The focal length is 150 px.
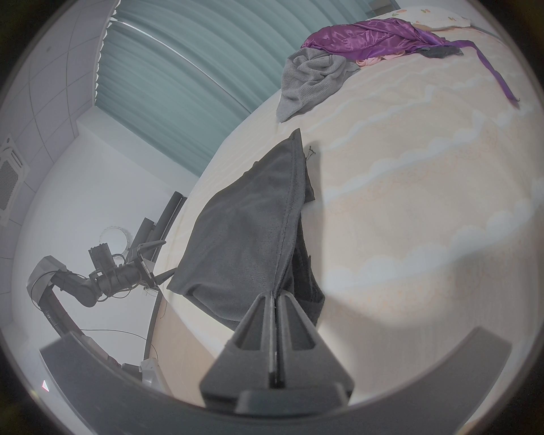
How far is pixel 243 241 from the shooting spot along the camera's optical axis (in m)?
0.166

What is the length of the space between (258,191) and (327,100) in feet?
0.774

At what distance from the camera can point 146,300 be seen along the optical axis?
183.9 centimetres

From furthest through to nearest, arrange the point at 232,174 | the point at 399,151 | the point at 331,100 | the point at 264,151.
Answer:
the point at 232,174
the point at 264,151
the point at 331,100
the point at 399,151

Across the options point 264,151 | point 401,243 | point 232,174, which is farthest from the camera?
point 232,174

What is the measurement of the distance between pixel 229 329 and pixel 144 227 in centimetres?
248.6

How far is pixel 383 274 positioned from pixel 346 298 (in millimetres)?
27

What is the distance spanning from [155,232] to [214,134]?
5.520 feet

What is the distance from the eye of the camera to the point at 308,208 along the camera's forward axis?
0.139 metres

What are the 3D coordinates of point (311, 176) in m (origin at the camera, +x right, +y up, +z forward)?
(0.045, 0.046, 0.159)

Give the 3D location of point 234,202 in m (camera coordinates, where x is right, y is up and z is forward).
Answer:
(-0.060, 0.025, 0.235)

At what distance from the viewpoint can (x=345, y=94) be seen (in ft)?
0.658

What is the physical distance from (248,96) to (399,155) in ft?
5.678

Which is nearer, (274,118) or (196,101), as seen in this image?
(274,118)

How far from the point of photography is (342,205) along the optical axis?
11.5 cm

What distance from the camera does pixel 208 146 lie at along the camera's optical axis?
6.250 feet

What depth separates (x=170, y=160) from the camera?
2156mm

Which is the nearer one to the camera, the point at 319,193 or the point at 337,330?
the point at 337,330

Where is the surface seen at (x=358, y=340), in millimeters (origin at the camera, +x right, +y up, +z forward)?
(49, -70, 61)

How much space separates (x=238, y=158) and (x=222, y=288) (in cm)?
40.3

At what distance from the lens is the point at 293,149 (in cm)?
16.7

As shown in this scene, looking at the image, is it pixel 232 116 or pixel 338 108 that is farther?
pixel 232 116

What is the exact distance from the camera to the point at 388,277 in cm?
6.8
